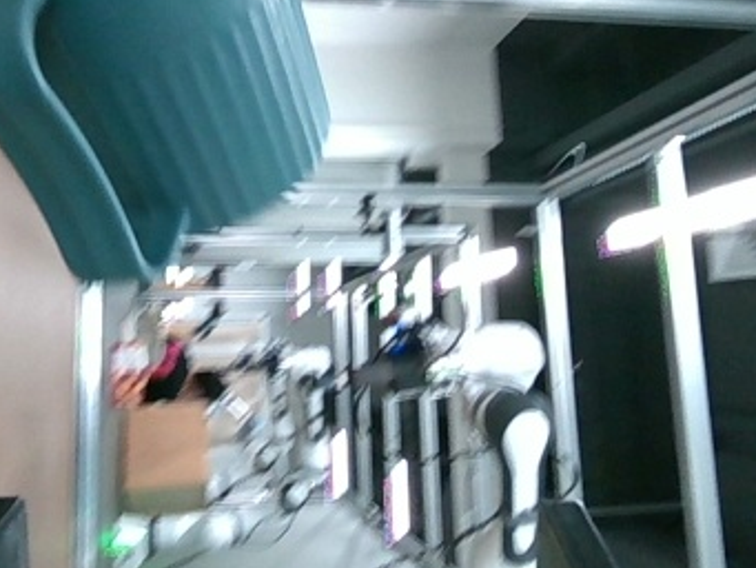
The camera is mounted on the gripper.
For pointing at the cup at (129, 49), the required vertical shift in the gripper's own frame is up.
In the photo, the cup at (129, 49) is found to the left of the gripper.
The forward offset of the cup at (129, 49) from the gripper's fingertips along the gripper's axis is 0.014 m.
